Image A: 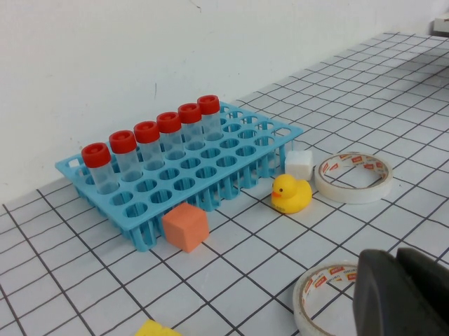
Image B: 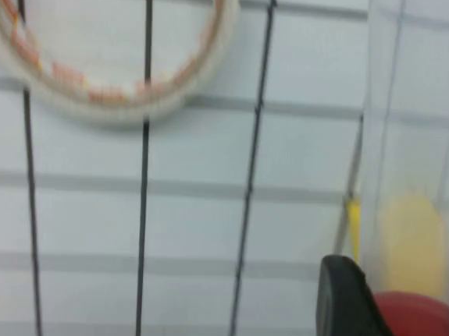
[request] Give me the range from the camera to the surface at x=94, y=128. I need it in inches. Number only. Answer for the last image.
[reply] 8.0
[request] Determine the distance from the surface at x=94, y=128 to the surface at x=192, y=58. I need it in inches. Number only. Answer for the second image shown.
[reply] 2.0
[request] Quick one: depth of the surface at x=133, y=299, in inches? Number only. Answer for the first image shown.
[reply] 16.0
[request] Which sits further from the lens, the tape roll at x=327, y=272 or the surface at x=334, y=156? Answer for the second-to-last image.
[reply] surface at x=334, y=156
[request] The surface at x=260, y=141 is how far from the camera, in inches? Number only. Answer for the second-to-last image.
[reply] 21.9
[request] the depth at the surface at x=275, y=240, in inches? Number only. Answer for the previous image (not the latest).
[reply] 17.9
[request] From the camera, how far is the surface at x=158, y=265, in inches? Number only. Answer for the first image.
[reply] 17.4
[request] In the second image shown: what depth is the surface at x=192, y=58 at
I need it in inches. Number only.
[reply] 7.6
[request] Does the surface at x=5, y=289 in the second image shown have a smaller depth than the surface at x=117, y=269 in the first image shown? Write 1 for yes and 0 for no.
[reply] 1
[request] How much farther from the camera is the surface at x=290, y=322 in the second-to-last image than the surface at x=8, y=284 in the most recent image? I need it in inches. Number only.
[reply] 5.4
